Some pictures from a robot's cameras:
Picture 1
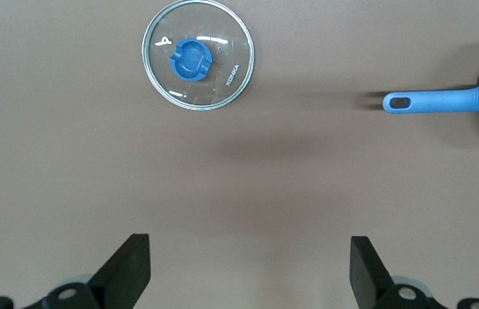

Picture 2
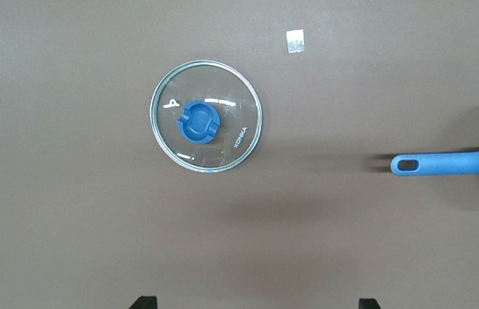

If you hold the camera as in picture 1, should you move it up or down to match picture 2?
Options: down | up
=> up
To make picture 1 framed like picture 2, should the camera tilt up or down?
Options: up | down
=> up
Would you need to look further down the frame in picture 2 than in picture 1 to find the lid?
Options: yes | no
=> yes
